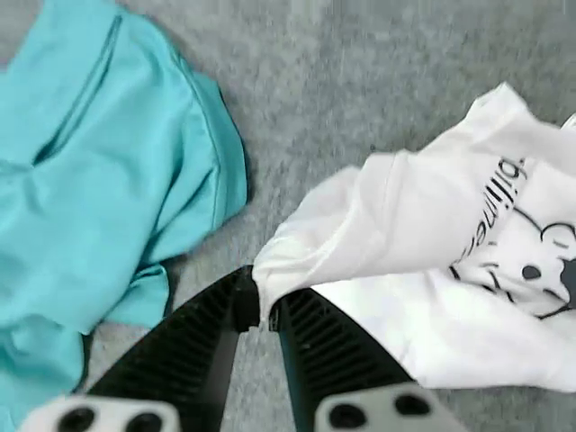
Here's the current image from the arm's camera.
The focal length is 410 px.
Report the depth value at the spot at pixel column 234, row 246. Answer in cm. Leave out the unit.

26.8

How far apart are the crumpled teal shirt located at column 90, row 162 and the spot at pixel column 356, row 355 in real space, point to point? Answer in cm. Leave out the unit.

21.2

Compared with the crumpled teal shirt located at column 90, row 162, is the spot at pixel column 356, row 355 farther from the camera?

No

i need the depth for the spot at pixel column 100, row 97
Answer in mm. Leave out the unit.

252

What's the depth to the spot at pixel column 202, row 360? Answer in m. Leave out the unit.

0.090

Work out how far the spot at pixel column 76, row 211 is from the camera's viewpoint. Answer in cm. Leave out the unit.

24.8

